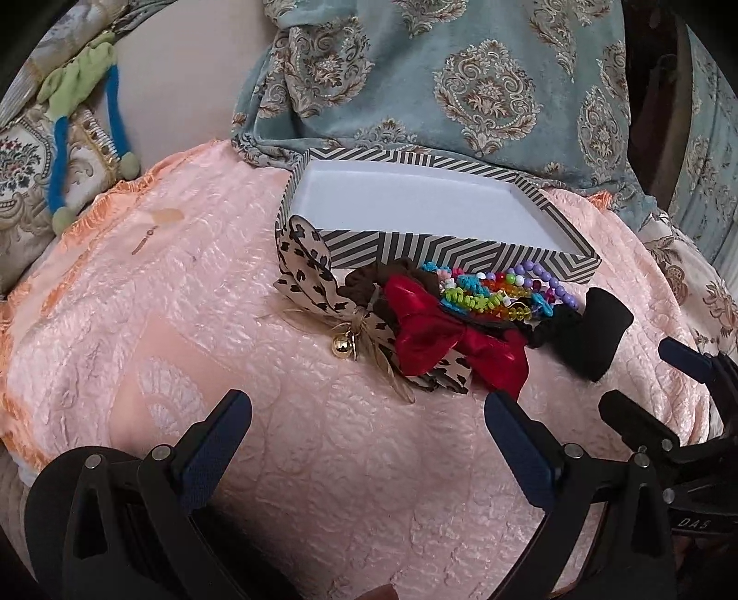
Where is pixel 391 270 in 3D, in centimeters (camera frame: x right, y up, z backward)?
(1.5, 2.7, -19.3)

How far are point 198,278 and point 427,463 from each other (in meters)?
0.202

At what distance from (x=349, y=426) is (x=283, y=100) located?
20.25 inches

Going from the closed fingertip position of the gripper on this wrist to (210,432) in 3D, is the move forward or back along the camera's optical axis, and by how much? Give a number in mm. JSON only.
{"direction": "back", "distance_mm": 57}

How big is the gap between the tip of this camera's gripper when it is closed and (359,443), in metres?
0.033

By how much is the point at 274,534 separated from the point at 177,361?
0.119 m

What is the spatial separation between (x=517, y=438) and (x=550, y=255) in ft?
0.689

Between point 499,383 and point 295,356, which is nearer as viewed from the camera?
point 499,383

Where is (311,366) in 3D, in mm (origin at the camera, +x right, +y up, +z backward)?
(-34, -33, -161)

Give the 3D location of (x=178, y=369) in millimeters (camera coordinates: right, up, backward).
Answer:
(-119, -37, -146)

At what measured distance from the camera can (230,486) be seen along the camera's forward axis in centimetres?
11.0

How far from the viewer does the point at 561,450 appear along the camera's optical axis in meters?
0.062

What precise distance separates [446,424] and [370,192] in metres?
0.281

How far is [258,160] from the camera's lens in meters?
0.398

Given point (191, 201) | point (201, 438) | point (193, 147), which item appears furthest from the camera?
point (193, 147)

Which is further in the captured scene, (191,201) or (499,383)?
(191,201)

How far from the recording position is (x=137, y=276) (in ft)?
0.518

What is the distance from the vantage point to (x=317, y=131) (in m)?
0.421

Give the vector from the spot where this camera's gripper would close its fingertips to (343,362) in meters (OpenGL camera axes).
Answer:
(-0.015, 0.004, -0.035)

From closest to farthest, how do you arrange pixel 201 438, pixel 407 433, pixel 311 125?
pixel 201 438, pixel 407 433, pixel 311 125

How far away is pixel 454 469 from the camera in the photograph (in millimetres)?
125

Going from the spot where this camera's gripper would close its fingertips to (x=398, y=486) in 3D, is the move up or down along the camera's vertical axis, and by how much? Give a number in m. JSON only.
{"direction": "down", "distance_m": 0.051}

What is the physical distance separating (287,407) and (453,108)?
20.47 inches

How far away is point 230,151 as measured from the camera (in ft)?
1.366

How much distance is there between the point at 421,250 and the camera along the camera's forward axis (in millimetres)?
215

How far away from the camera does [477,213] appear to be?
1.072 ft

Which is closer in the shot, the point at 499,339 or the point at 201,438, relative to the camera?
the point at 201,438
